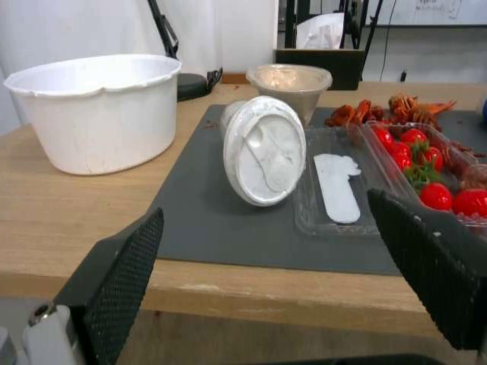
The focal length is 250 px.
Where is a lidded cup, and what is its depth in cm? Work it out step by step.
Pixel: (264, 150)
Edges: (223, 155), (306, 147)
Size in pixels = √((306 - 223)² + (155 - 147)²) = 83 px
Real size ≈ 8.4 cm
Distance = focal length × real size / size in pixels = 250 × 8.4 / 83 = 25.3 cm
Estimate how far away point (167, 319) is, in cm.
105.3
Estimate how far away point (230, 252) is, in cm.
22.4
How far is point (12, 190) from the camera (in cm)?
31.5
